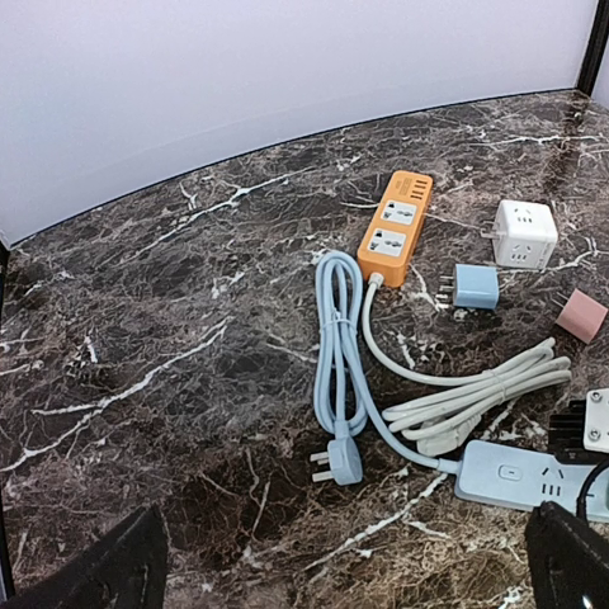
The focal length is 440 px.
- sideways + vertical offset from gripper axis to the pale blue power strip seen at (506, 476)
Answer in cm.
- It's 12.1 centimetres right and 15.0 centimetres down in the gripper's frame.
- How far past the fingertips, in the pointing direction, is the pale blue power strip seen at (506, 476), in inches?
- About 6.1 inches, forward only.
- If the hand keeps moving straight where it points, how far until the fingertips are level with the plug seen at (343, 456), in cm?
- I'd say 17.2 centimetres.
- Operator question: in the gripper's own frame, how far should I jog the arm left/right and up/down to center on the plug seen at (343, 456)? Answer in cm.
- The in-plane displacement from the gripper axis to the plug seen at (343, 456) amounts to 0.3 centimetres left and 13.7 centimetres down.
